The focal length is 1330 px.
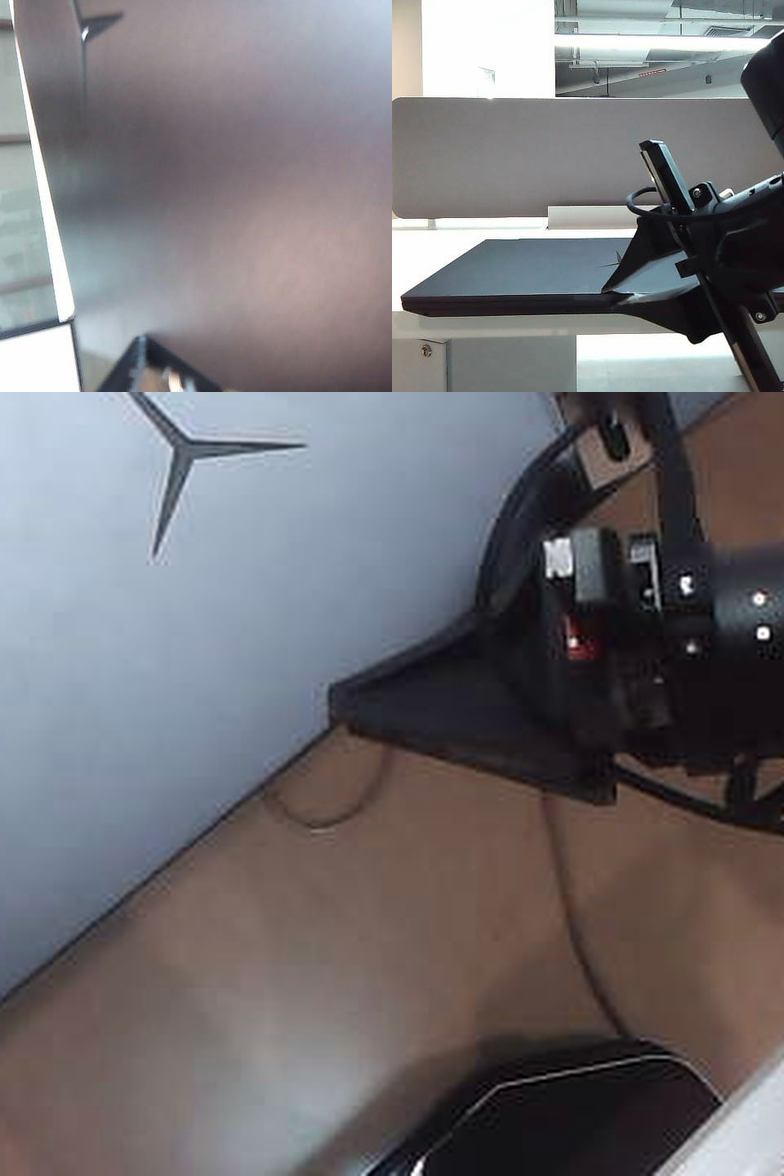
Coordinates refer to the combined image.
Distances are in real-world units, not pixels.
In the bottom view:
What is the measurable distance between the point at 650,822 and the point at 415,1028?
30.1 centimetres

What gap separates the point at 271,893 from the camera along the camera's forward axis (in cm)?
118.1

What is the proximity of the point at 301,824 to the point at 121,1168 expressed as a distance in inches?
12.85

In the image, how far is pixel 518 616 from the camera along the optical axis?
372 mm

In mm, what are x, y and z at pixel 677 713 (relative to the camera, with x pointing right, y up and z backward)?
(76, 19, -354)

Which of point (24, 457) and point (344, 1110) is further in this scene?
point (344, 1110)

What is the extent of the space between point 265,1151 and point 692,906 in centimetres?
44.8

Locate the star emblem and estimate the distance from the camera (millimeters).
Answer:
[177, 446], 415 millimeters

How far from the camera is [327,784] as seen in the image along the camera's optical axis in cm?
121.9

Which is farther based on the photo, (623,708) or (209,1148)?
(209,1148)

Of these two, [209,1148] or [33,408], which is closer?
[33,408]

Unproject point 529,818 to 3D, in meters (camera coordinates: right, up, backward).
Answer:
(0.129, -0.033, -1.243)

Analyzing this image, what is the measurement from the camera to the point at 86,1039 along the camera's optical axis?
3.672 feet

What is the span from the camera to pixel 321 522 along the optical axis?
1.366ft

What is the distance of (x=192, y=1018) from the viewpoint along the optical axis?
1.14 meters

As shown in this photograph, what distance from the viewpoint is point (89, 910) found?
373 millimetres

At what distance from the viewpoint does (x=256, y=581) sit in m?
0.41

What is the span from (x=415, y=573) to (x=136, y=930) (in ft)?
2.60
